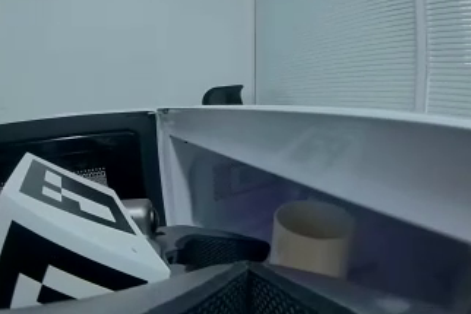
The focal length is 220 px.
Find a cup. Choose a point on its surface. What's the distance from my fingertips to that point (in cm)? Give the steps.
Where the fingertips would meet: at (235, 266), depth ≈ 10.7 cm
Cup: at (313, 240), depth ≈ 18.5 cm
Forward = object depth - fingertip depth = 18.5 - 10.7 = 7.8 cm
Right of the fingertips ≈ 6.4 cm
Down from the fingertips ≈ 1.6 cm
Straight-line distance = √(forward² + right² + down²) = √(7.8² + 6.4² + 1.6²) = 10.2 cm
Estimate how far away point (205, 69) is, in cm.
160.2
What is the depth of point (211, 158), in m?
0.29
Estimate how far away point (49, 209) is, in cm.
6.6
